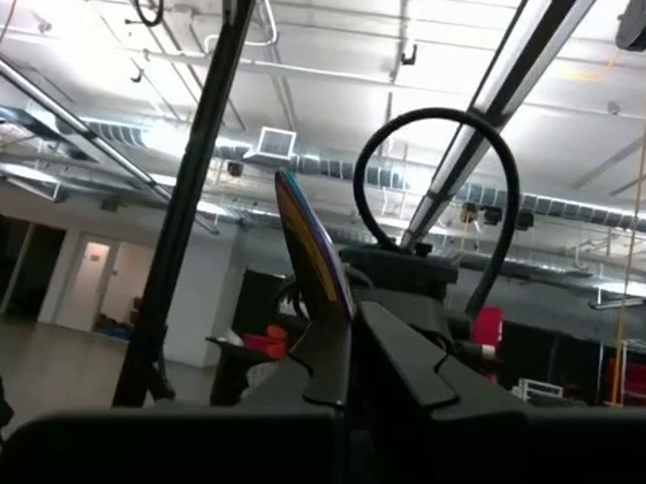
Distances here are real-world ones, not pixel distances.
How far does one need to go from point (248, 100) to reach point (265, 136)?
14.85 inches

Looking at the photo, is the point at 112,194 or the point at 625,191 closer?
the point at 625,191

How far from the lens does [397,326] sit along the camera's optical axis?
89mm

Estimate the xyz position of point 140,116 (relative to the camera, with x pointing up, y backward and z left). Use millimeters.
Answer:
(1187, -4030, 1724)

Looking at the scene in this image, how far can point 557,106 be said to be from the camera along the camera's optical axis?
117.08 inches

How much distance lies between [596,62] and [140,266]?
15.626 feet

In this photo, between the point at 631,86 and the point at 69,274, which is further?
the point at 69,274

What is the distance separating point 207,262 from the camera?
5070mm

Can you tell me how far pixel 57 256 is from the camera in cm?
508.0

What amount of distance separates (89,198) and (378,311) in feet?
19.619

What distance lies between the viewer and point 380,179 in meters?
3.898

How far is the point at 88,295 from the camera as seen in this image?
5019 millimetres

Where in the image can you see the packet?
(310,249)

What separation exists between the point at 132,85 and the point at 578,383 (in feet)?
16.505

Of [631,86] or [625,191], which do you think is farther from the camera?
[625,191]

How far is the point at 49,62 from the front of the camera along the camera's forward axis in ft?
11.590

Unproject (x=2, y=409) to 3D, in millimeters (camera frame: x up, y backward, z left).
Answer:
(-264, -659, 506)

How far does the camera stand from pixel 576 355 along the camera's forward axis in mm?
4467
